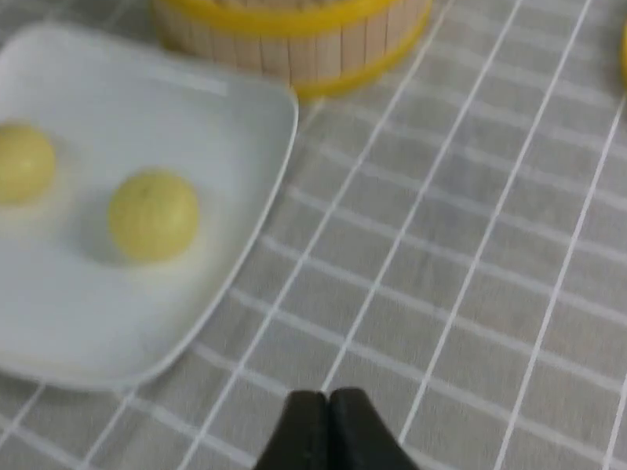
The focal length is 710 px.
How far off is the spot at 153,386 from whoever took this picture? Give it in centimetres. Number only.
39.4
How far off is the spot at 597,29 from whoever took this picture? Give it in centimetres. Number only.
56.5
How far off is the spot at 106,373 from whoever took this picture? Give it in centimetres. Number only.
38.7
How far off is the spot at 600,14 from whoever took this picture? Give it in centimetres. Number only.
57.5
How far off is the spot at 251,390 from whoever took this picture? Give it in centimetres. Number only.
39.2
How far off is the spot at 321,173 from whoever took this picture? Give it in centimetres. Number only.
48.7
